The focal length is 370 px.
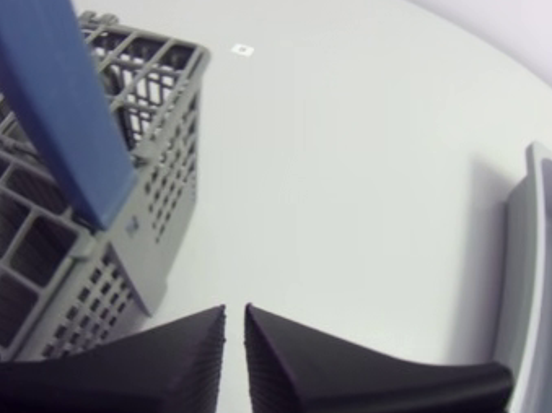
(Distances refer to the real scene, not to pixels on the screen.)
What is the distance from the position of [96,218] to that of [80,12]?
0.349 m

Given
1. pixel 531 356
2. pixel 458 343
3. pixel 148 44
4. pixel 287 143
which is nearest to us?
pixel 148 44

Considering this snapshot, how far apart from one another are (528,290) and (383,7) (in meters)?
0.383

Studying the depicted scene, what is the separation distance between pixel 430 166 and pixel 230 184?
16.6 cm

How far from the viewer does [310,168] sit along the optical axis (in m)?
0.262

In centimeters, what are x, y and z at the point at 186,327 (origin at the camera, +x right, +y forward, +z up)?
(-2.0, 7.9, -2.8)

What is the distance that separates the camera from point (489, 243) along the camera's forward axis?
264 millimetres

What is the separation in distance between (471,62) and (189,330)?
46.9cm

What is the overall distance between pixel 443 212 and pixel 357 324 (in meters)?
0.118

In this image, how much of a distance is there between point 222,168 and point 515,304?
0.226 m

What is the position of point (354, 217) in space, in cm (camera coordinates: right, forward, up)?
(5.3, 24.9, -0.7)

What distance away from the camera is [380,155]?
0.926ft

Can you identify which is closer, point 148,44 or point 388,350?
point 148,44

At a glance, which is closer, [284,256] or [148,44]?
[148,44]

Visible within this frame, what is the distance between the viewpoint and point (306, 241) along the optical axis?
0.766 ft

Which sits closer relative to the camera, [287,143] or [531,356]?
[531,356]

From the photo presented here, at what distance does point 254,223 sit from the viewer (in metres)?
0.233

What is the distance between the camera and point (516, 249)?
237 mm

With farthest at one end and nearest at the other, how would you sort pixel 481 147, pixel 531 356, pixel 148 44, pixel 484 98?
pixel 484 98, pixel 481 147, pixel 531 356, pixel 148 44

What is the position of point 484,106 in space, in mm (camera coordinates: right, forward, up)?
(233, 354, 111)

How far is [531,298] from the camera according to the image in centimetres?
18.5

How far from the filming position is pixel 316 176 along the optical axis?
10.24 inches

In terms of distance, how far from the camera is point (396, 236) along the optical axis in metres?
0.248
